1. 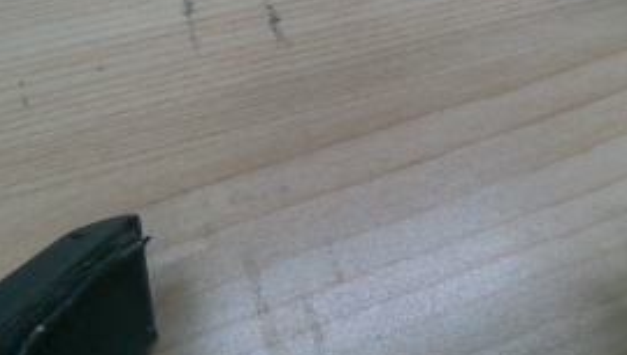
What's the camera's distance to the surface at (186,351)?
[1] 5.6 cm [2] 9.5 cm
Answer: 2
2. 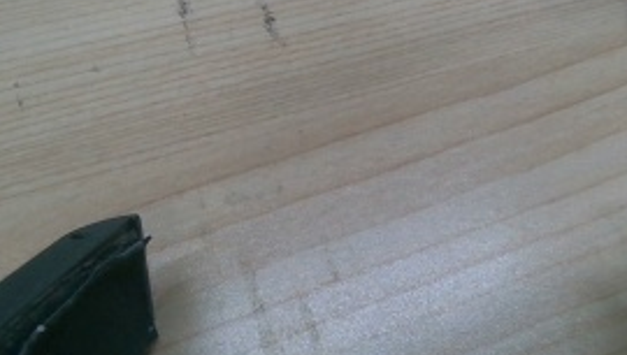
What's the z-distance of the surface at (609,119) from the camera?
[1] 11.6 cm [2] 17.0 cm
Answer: 1
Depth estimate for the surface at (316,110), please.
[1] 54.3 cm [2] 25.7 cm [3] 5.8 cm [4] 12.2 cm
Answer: 4
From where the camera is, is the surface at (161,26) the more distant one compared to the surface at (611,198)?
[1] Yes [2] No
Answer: 1
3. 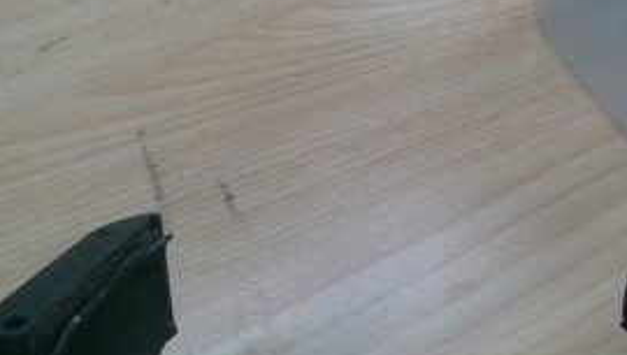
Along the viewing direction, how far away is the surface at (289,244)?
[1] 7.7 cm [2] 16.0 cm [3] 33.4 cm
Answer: 2
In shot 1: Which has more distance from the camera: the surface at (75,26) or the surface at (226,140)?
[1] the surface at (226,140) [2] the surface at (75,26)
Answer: 2
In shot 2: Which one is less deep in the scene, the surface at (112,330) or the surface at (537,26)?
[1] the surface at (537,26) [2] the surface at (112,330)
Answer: 2
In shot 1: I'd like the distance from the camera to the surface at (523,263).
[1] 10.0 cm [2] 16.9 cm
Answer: 1
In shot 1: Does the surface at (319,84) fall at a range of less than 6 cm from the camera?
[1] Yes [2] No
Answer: 2
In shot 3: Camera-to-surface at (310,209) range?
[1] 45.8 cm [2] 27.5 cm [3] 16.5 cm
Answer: 3
